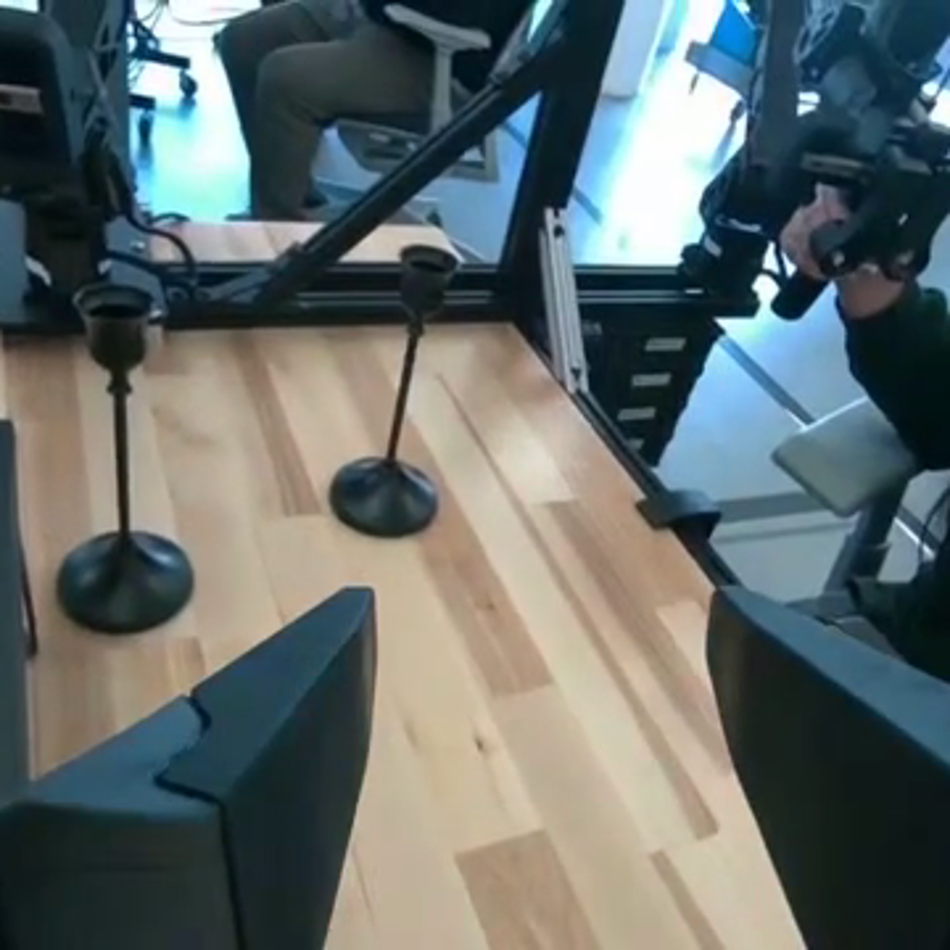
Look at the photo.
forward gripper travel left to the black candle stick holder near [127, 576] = 31.5 cm
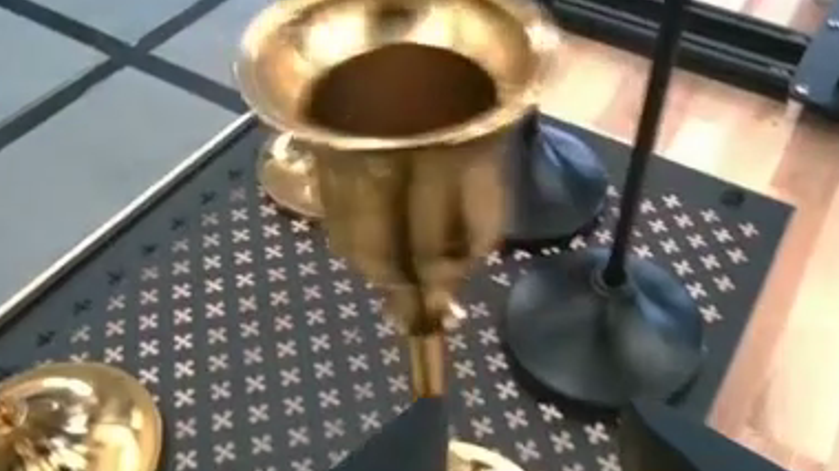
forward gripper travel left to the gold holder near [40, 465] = 7.4 cm
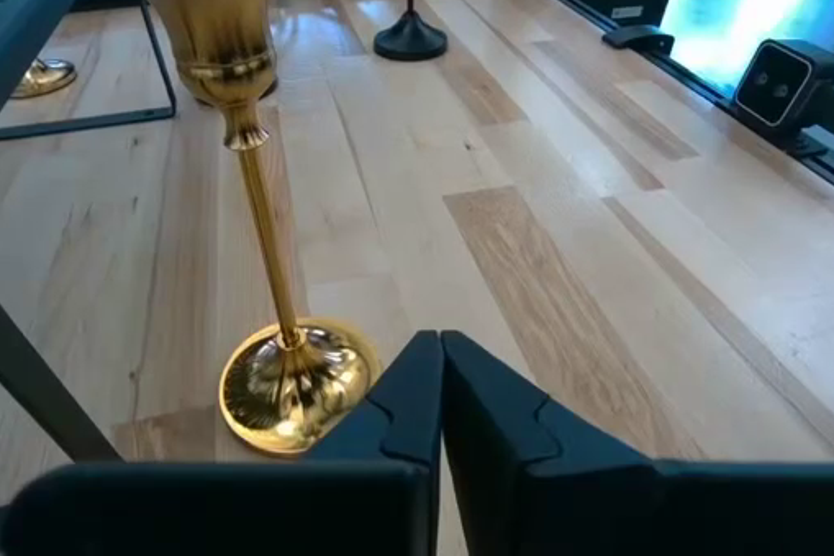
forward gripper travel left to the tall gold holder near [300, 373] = 8.5 cm
